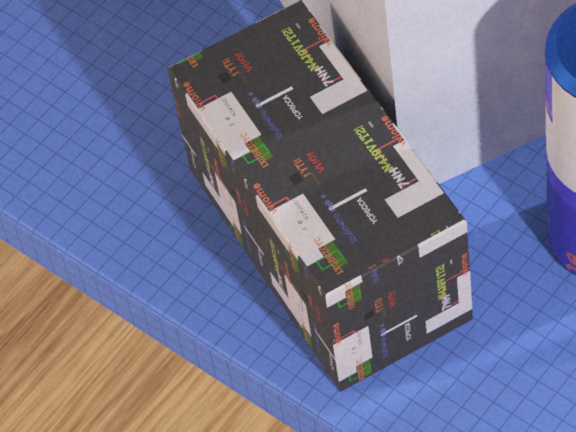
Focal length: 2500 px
Operator: Give me the depth of the box @ 323,194. Round it.
Robot: 97 centimetres
Operator: What's the depth of the surface at 192,58 in this frame? Round it.
Robot: 101 centimetres
Operator: Please estimate how far the surface at 182,106 lies from the box @ 323,194. Round it.
Robot: 8 centimetres
Operator: Say the depth of the surface at 391,276. Round it.
Robot: 96 centimetres
Operator: Of the surface at 38,407 and the surface at 211,188, which one is farther from the camera?
Robot: the surface at 38,407
Operator: Guess how far the surface at 182,106 is from the lens. Round it.
Robot: 102 centimetres
Operator: Camera-to-surface at 86,52 range? Round it.
Robot: 111 centimetres
